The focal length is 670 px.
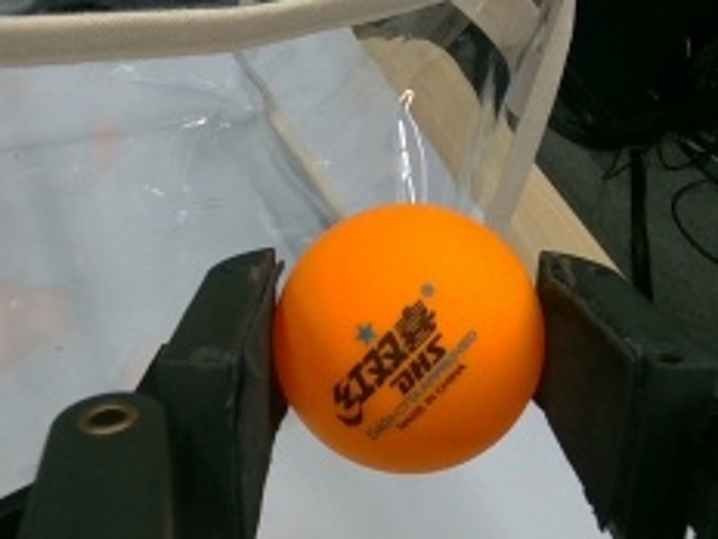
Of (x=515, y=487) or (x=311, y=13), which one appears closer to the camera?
(x=311, y=13)

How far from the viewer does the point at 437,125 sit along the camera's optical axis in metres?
0.483

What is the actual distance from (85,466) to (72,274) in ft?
0.966

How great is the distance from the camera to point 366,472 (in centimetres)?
31.4

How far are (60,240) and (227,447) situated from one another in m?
0.301

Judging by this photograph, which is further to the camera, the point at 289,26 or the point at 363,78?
the point at 363,78

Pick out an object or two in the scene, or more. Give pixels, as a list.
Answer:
- orange ball [410, 339]

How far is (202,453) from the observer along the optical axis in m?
0.073

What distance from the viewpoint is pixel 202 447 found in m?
0.073

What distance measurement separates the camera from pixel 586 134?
160.0 centimetres

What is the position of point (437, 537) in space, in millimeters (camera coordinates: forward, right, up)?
(305, 36, -122)

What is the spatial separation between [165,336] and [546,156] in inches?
54.47

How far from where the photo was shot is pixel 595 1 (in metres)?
1.388

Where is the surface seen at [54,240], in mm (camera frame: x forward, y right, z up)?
(338, -155, 15)

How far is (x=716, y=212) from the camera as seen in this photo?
161.6cm

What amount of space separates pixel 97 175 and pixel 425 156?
0.210 m

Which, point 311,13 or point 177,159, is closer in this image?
point 311,13

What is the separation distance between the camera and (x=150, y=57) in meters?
0.134
